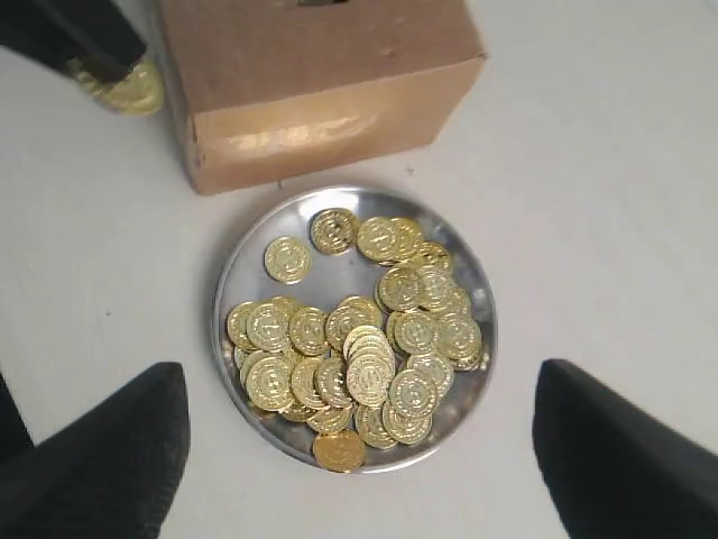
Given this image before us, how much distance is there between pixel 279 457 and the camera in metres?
0.37

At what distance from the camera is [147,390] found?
101 millimetres

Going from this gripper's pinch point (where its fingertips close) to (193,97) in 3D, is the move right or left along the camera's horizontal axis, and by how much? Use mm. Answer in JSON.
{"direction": "left", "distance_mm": 98}

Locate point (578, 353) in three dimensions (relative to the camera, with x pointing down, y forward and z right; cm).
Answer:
(8.4, 44.3, 17.6)

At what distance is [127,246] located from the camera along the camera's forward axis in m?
0.40

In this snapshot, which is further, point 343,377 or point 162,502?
point 343,377

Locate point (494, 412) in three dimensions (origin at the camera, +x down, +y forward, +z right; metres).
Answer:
(0.123, 0.413, 0.102)

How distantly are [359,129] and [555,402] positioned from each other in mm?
318

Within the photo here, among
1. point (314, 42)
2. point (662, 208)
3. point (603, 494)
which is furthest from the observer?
point (662, 208)

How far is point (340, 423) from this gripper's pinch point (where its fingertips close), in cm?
27.3

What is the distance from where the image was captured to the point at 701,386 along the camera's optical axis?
17.82 inches

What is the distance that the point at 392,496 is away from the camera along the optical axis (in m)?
0.38

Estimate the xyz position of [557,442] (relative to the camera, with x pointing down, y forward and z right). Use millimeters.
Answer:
(38, 109, 39)

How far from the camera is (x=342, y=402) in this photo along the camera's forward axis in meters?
0.38

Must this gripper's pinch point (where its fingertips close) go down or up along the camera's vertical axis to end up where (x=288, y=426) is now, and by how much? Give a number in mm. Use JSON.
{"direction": "down", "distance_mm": 86}

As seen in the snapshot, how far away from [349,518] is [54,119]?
36.2cm

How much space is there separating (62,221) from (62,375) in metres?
0.11

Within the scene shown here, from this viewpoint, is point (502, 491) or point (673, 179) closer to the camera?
point (502, 491)

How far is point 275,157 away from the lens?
399 mm

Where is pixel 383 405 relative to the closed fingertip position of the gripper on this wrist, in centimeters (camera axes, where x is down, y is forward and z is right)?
(7.7, 26.7, 1.7)

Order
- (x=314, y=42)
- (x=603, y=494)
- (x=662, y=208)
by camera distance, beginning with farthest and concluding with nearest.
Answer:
(x=662, y=208) > (x=314, y=42) > (x=603, y=494)

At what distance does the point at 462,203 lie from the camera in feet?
1.55

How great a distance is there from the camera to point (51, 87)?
1.429 feet

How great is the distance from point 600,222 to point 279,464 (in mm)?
337

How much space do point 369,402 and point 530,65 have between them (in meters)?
0.36

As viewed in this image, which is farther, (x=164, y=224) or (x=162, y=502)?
(x=164, y=224)

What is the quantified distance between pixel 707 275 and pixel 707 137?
150 mm
